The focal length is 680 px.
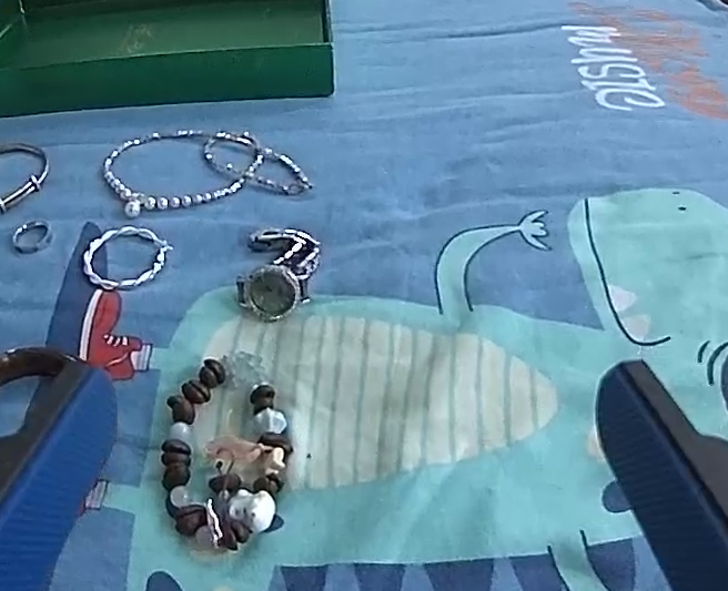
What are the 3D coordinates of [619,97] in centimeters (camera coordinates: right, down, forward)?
(16.6, -12.3, 40.3)

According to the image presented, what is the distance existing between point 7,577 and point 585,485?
19.5cm

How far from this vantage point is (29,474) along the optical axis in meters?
0.082

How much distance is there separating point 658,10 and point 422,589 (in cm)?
53.4

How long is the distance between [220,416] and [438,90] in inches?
10.43

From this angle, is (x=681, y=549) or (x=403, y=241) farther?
(x=403, y=241)

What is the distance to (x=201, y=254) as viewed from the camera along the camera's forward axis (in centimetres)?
30.7

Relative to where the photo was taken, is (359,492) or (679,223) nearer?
(359,492)

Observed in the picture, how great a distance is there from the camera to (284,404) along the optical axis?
0.254 metres

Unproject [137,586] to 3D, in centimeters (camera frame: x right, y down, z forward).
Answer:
(-7.2, 9.8, 20.1)

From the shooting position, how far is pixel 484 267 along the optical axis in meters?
0.296

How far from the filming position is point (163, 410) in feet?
0.824

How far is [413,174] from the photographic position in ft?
1.142

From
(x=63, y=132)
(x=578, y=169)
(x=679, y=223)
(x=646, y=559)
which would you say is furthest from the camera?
(x=63, y=132)

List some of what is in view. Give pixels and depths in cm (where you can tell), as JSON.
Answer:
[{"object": "pearl bracelet", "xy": [172, 175]}, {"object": "watch", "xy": [272, 284], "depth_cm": 28.0}, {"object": "beaded bracelet", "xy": [224, 457]}, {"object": "empty green tray", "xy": [132, 83], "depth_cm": 39.5}]

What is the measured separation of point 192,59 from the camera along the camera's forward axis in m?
0.388

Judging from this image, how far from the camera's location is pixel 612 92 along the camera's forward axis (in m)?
0.406

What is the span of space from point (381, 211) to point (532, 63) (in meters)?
0.200
